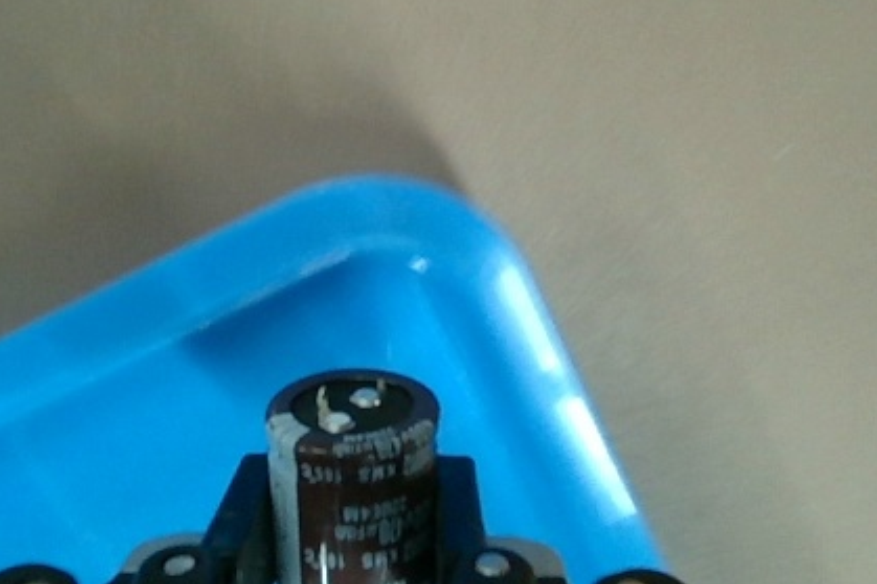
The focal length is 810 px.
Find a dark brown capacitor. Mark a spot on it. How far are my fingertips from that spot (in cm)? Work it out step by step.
Where the fingertips would meet: pixel (355, 531), depth ≈ 16.4 cm
Dark brown capacitor: pixel (350, 553), depth ≈ 13.0 cm
Ahead = object depth - fingertip depth = 13.0 - 16.4 = -3.4 cm
Right of the fingertips ≈ 0.1 cm
Down from the fingertips ≈ -0.9 cm
Straight-line distance = √(ahead² + right² + down²) = √((-3.4)² + 0.1² + (-0.9)²) = 3.5 cm
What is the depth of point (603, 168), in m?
0.19
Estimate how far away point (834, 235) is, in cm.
20.3
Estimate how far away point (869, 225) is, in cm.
20.3
